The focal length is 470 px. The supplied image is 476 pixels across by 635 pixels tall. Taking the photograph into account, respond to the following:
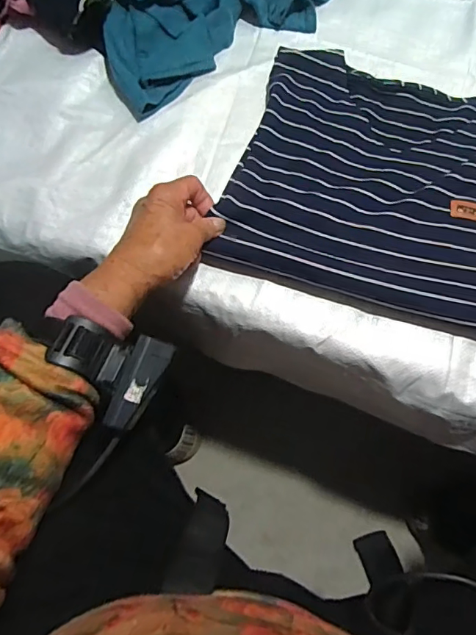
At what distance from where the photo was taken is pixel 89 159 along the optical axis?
1.661ft

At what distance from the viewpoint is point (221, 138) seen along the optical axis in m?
0.504

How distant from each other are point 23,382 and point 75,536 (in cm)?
13.9

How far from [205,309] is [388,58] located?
0.372 m

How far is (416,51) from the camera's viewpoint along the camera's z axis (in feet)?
1.687

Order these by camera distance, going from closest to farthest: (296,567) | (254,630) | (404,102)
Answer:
(254,630)
(404,102)
(296,567)

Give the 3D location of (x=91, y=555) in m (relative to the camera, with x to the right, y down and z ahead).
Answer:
(-0.108, 0.177, 0.415)

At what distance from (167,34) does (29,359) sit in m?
0.401

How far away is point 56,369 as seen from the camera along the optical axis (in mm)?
344

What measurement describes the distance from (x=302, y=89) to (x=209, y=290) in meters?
0.247

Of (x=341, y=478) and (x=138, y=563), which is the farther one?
(x=341, y=478)

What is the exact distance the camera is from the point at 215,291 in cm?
46.2

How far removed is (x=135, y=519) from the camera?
43.7cm

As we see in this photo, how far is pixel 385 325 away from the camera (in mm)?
444

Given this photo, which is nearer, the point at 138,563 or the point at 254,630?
the point at 254,630

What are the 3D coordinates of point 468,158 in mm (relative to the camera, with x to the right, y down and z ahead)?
(244, -169, 455)

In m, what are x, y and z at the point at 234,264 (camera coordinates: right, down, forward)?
(-0.002, -0.055, 0.461)

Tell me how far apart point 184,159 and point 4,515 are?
342 millimetres

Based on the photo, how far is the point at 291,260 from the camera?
0.454 metres

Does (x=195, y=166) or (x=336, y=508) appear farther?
(x=336, y=508)

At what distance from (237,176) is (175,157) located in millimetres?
77

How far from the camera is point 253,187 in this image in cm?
45.6

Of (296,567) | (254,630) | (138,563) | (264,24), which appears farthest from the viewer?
(296,567)
